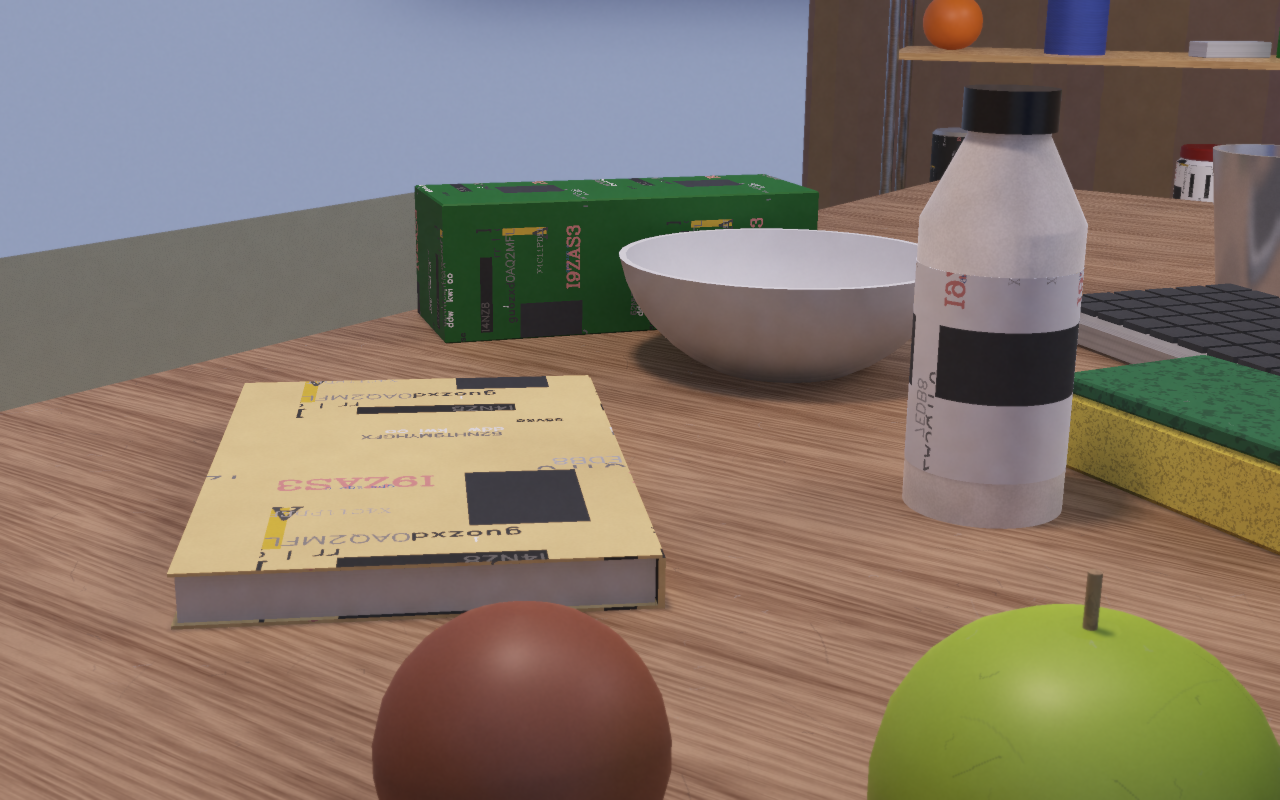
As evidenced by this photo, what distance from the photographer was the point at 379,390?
0.588 meters

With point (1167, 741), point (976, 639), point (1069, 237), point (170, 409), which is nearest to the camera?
point (1167, 741)

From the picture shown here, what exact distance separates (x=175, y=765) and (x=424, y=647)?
0.303 ft

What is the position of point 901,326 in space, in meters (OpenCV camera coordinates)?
(0.109, -0.031, 0.644)

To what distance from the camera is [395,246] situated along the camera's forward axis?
17.604 feet

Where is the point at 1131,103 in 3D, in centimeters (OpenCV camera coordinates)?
(141.6, -85.4, 445.7)

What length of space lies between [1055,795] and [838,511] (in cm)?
27.3

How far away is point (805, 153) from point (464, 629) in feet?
18.647

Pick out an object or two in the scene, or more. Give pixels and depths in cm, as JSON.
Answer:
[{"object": "box", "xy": [569, 247], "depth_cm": 73.5}, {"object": "bowl", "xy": [776, 316], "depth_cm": 62.3}]

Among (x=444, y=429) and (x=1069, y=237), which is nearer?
(x=1069, y=237)

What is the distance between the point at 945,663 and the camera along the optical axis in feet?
0.869

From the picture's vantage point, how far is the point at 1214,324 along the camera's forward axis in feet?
2.354

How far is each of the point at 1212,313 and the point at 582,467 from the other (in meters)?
0.379

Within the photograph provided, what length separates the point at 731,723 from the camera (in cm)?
36.7

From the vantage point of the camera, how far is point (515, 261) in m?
0.728

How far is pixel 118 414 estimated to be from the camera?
0.609 metres

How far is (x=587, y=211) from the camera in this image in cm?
73.3

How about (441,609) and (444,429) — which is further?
(444,429)
